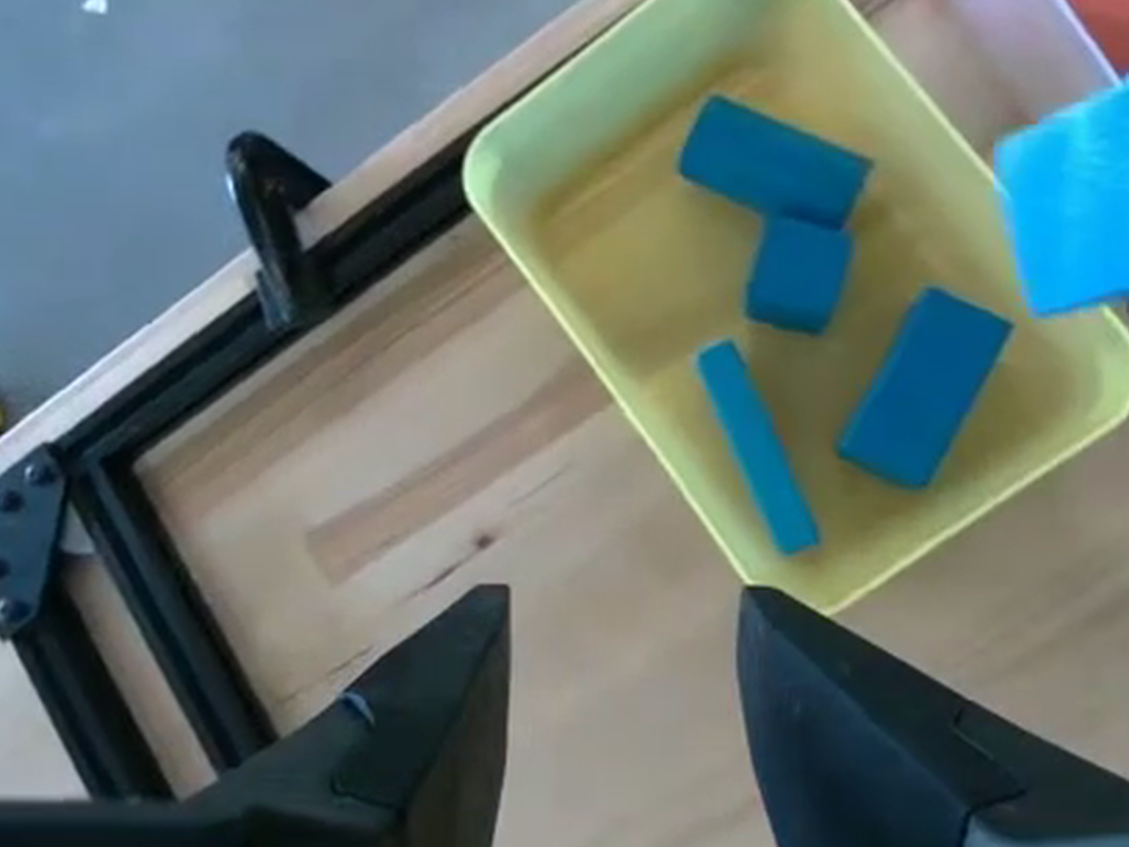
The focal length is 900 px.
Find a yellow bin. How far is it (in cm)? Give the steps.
Pixel: (626, 244)
Opposite edges: (622, 23), (978, 514)
Span in pixels = √((978 − 622)² + (514 − 23)²) = 606 px
True span ≈ 20.4 cm
Distance = focal length × true span / span in pixels = 900 × 20.4 / 606 = 30.3 cm
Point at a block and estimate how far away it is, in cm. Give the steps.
Pixel: (903, 427)
Opposite edges: (878, 474), (968, 305)
Span in pixels = √((968 − 878)² + (474 − 305)²) = 191 px
True span ≈ 5.9 cm
Distance = focal length × true span / span in pixels = 900 × 5.9 / 191 = 27.8 cm
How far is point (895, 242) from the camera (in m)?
0.315
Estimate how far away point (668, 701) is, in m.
0.323
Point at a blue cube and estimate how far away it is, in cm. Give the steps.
Pixel: (806, 250)
Opposite edges: (785, 328), (810, 226)
Span in pixels = √((810 − 785)² + (328 − 226)²) = 105 px
True span ≈ 3.5 cm
Distance = focal length × true span / span in pixels = 900 × 3.5 / 105 = 30.0 cm
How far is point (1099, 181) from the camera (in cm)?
15.3
